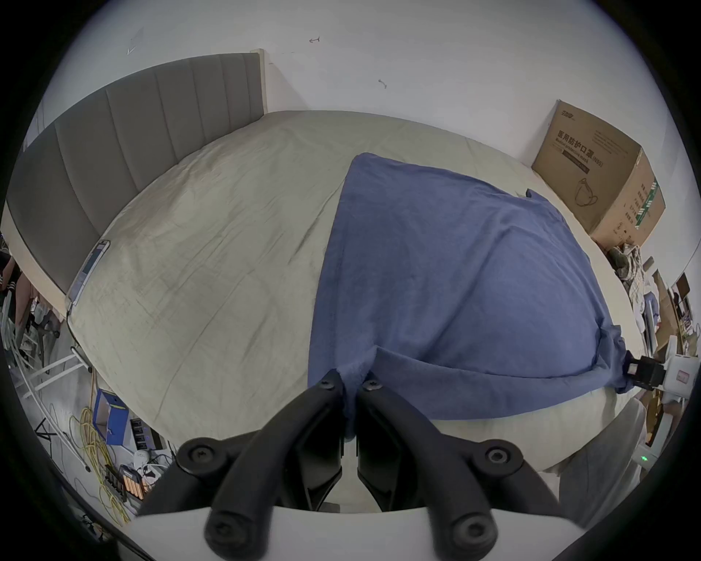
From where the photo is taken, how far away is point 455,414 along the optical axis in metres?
0.139

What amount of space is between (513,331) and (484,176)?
44.7 centimetres

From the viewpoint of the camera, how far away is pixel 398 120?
735mm

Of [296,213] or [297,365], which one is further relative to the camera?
[296,213]

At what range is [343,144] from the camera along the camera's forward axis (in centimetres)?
43.5

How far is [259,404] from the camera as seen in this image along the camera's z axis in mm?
134

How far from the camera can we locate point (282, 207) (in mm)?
271

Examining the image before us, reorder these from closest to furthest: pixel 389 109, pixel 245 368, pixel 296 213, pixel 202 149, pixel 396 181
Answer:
pixel 245 368 < pixel 296 213 < pixel 396 181 < pixel 202 149 < pixel 389 109

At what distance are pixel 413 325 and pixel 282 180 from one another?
1.003 ft

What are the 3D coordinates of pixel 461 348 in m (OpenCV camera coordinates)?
(0.102, 0.062, 0.169)

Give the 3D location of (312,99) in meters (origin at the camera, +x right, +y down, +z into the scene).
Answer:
(-0.190, -0.897, 0.755)

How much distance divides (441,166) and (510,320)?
391 mm

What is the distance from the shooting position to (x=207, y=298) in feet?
0.596

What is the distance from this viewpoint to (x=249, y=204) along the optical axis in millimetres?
273

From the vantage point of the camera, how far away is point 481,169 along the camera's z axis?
46.5cm

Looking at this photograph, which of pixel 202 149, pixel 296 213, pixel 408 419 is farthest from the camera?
pixel 202 149

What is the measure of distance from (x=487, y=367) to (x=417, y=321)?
85 millimetres

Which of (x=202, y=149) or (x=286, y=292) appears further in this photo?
(x=202, y=149)

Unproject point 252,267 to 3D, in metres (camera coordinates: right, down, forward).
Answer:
(-0.108, -0.015, 0.208)

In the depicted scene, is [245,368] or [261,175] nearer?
[245,368]

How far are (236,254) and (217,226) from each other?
7.2 centimetres

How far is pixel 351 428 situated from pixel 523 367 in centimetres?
19.6

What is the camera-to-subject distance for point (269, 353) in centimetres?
15.9
